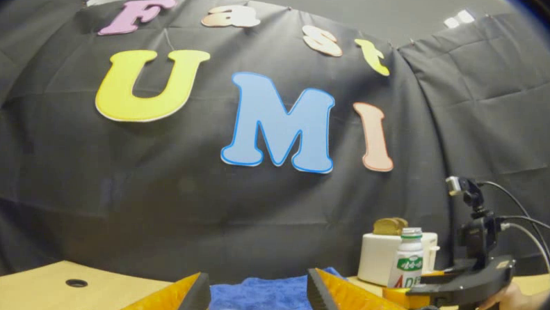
Between the point at (321, 168) and the point at (350, 139), how far is it in centimeters?
=> 17.4 centimetres
please estimate depth for the point at (350, 139)
Report lengths in centimeters.
=> 74.4 centimetres
How far away does the point at (226, 204) sit from the point where this was shot in centimeters?
=> 55.2 centimetres
How far is the point at (165, 117) to the point at (243, 110) in centimeters?
=> 21.8 centimetres
Which is closest to the camera between the point at (220, 300) and the point at (243, 110)?
=> The point at (220, 300)
How far is the point at (226, 204) to the point at (220, 300) in centimeters?
=> 27.5 centimetres
How much distance separates the camera from the point at (321, 168) in centimeters?
=> 67.2 centimetres
From where the camera is, is the point at (287, 143) the more distant one compared to the point at (165, 117)?
=> Yes
